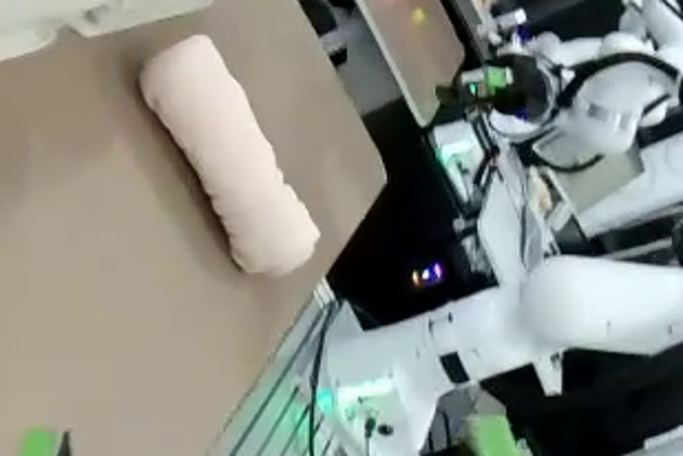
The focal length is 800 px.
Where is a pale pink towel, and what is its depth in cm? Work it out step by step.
Location: (193, 91)
Edges: (168, 48), (292, 269)
Span in the image = √((292 − 168)² + (269 − 48)²) = 253 px
Physical span ≈ 21.5 cm
Depth = focal length × physical span ÷ span in the image = 800 × 21.5 ÷ 253 = 68.0 cm
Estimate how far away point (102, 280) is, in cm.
54.6
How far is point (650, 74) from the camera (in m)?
1.071
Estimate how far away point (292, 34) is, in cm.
105.3
